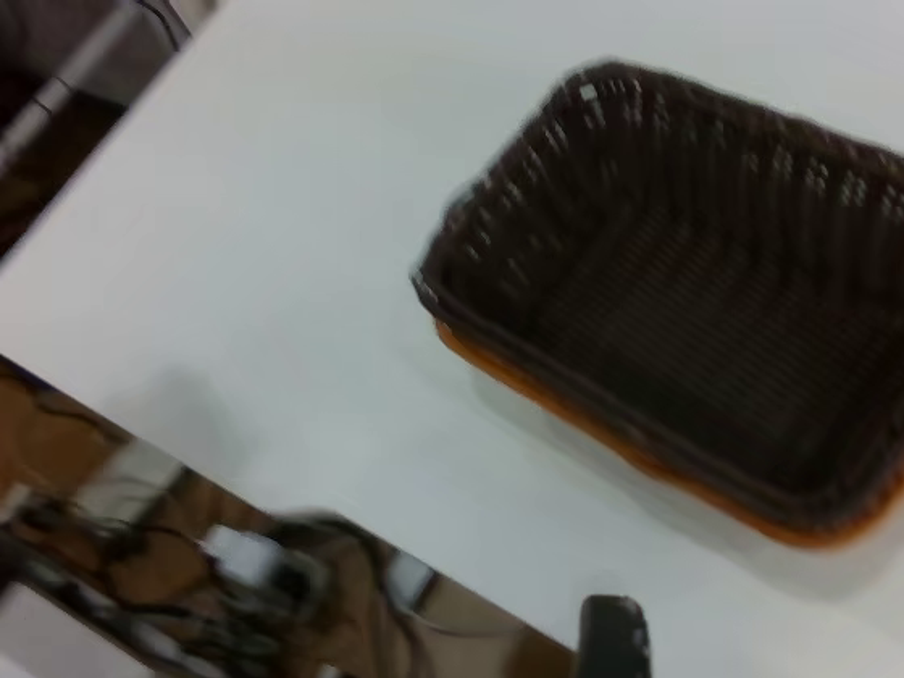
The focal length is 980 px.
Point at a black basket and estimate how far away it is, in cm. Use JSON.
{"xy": [727, 309], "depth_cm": 66.1}
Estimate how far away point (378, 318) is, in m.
0.775
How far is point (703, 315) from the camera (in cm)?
66.6
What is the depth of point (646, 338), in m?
0.674
